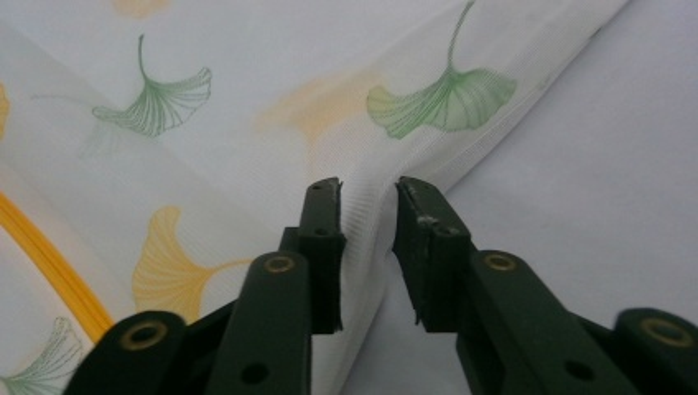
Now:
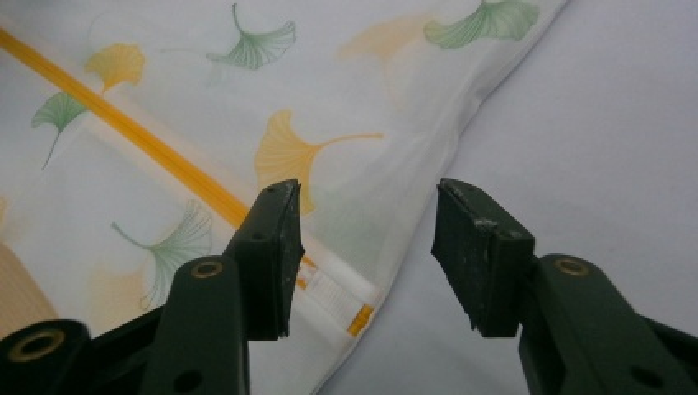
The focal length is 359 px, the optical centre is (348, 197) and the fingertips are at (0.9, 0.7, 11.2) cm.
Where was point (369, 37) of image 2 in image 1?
[298, 101]
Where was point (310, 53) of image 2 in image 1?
[223, 119]
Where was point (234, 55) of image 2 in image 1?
[134, 111]
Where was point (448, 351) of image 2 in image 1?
out of view
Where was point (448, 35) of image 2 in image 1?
[398, 114]
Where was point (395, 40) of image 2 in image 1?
[330, 111]
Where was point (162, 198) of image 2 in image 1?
[26, 308]
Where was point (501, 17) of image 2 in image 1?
[458, 96]
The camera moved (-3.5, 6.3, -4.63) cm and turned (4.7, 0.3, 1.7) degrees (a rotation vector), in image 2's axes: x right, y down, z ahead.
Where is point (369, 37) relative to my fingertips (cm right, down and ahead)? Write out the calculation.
Same point in image 1: (298, 101)
Lens distortion: small
Corrected for the turn = (298, 101) rotated by (-4.7, -0.3, -1.7) degrees = (295, 133)
Disparity in y = 133 - 37 = 96 px
Pixels from centre = 133 - 197 = -64 px
Depth = (focal length * move down - pixels from centre * move ahead) / disparity = (359 * 6.3 - (-64) * (-4.63)) / 96 = (2261.7 - 296.32) / 96 = 1965.38 / 96 = 20.5 cm
Right of the camera = (x - centre x) * depth / focal length = (369 - 348) * 20.5 / 359 = 1.2 cm
Down from the camera = (y - centre y) * depth / focal length = (37 - 197) * 20.5 / 359 = -9.1 cm
Offset = (right, down, depth) - fingertips = (1.2, -9.1, 20.5) - (0.9, 0.7, 11.2) = (0.3, -9.8, 9.3) cm
Between the fingers? no
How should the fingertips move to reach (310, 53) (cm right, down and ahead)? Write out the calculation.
Same point in image 1: (223, 119)
Lens distortion: small
Corrected for the turn = (223, 119) rotated by (-4.7, -0.3, -1.7) degrees = (221, 153)
Disparity in y = 153 - 53 = 100 px
Pixels from centre = 153 - 197 = -44 px
Depth = (focal length * move down - pixels from centre * move ahead) / disparity = (359 * 6.3 - (-44) * (-4.63)) / 100 = (2261.7 - 203.72) / 100 = 2057.98 / 100 = 20.6 cm
Right of the camera = (x - centre x) * depth / focal length = (310 - 348) * 20.6 / 359 = -2.2 cm
Down from the camera = (y - centre y) * depth / focal length = (53 - 197) * 20.6 / 359 = -8.3 cm
Offset = (right, down, depth) - fingertips = (-2.2, -8.3, 20.6) - (0.9, 0.7, 11.2) = (-3.1, -9.0, 9.4) cm
Between the fingers? no
